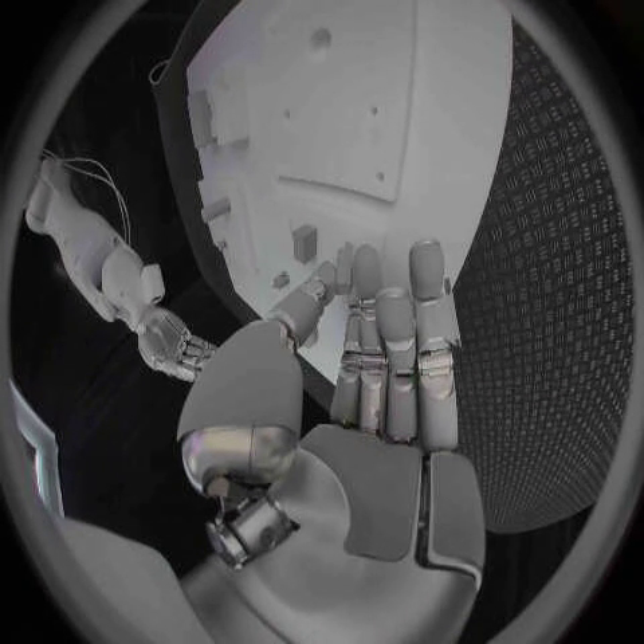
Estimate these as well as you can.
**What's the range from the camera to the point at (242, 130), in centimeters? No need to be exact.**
About 13 cm

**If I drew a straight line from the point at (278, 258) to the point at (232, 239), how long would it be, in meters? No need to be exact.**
About 0.10 m

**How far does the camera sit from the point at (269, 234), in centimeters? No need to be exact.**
About 20 cm

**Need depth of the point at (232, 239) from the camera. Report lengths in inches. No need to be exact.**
About 10 in

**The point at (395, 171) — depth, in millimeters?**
About 85 mm

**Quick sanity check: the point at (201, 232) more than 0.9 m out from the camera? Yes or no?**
No

